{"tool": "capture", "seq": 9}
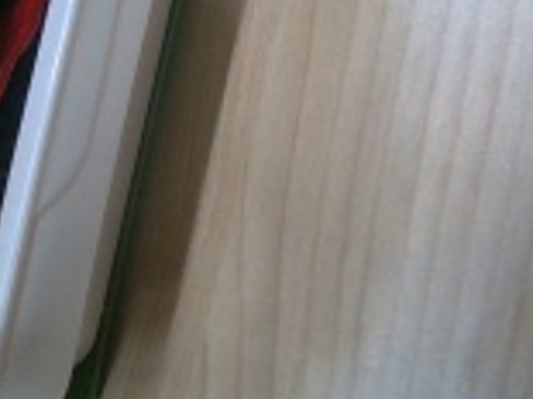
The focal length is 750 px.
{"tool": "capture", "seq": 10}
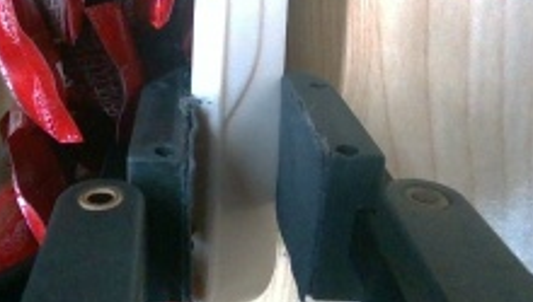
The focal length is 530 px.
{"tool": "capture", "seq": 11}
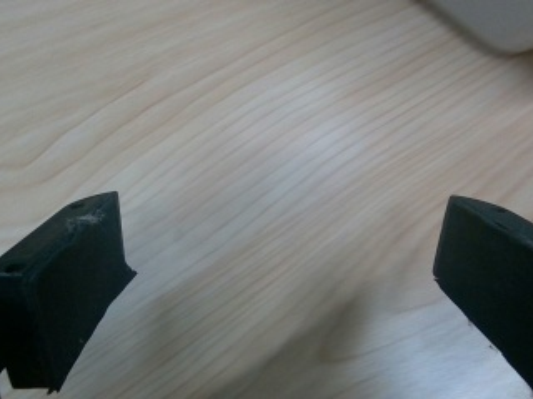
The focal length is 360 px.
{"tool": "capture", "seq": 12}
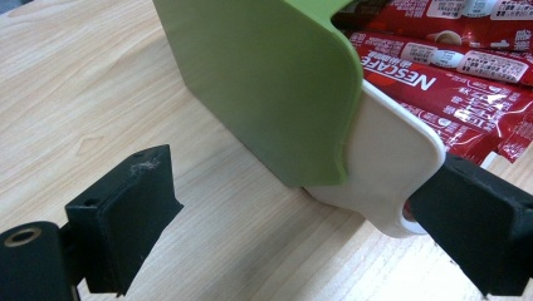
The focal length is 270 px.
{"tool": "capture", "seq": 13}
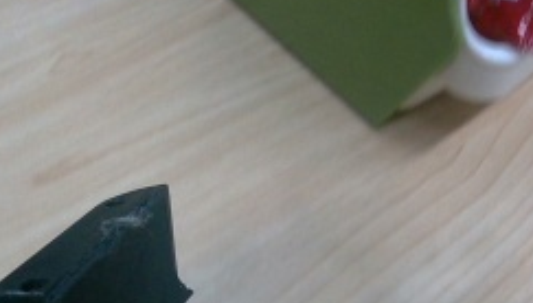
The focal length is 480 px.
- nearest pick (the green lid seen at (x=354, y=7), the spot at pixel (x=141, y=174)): The green lid seen at (x=354, y=7).
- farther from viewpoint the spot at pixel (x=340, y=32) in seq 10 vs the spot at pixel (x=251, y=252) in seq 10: The spot at pixel (x=340, y=32) in seq 10.
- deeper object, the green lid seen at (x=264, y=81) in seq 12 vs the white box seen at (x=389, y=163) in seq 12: The green lid.
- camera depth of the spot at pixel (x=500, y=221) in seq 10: 12.5 cm.
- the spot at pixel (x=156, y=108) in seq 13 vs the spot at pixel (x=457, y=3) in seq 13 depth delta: 9.3 cm.
